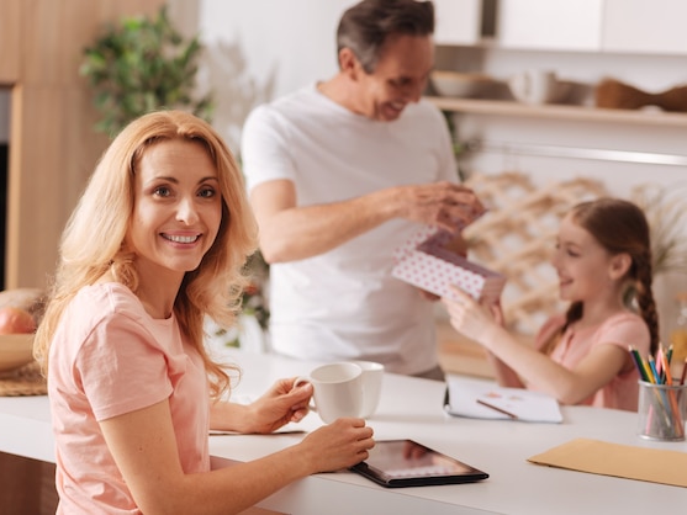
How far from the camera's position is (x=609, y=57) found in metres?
3.54

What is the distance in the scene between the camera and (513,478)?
1.62 m

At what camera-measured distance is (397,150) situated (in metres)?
2.60

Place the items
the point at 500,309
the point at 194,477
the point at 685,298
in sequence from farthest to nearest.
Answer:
the point at 685,298, the point at 500,309, the point at 194,477

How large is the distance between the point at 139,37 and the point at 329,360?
5.87ft

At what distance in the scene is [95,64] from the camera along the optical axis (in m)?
3.85

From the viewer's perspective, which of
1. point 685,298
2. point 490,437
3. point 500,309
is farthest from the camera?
point 685,298

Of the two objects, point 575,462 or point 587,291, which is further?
point 587,291

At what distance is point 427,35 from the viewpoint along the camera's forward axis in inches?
98.2

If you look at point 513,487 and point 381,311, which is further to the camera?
point 381,311

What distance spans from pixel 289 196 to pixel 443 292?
378 mm

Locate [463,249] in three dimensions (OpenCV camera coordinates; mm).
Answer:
(262, -18, 2627)

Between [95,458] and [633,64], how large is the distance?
2.46m

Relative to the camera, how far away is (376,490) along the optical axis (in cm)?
155

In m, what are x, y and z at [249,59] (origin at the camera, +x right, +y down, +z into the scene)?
(-0.33, -0.70, 4.24)

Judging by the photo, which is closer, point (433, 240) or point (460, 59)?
point (433, 240)

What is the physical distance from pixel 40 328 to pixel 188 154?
0.32m

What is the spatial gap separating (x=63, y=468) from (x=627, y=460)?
0.80m

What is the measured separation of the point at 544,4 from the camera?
349 cm

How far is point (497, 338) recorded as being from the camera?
220 centimetres

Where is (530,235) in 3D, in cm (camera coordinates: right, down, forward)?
(58, -7, 370)

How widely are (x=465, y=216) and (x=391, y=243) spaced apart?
10.9 inches

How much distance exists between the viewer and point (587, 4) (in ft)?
11.2
